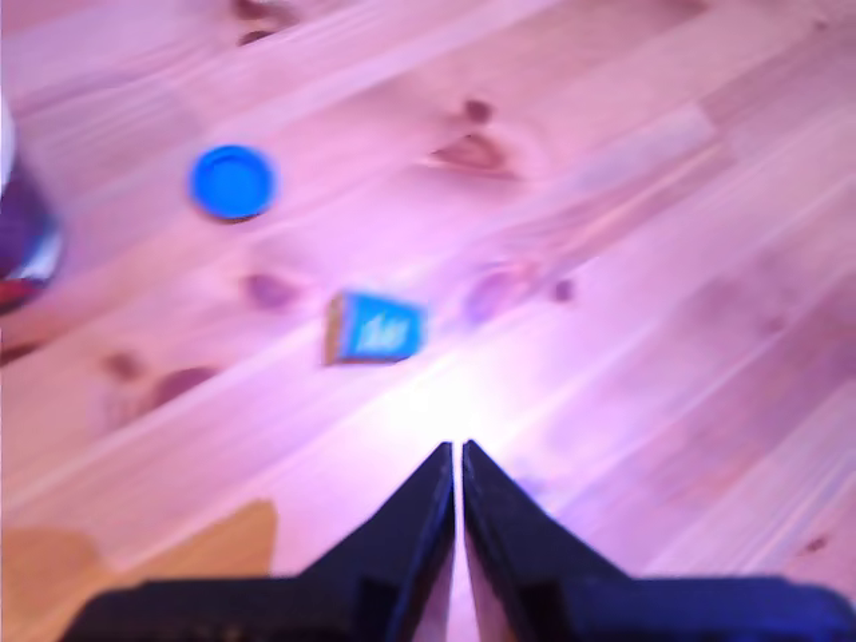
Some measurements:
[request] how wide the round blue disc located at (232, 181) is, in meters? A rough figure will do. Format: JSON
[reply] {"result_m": 0.04}
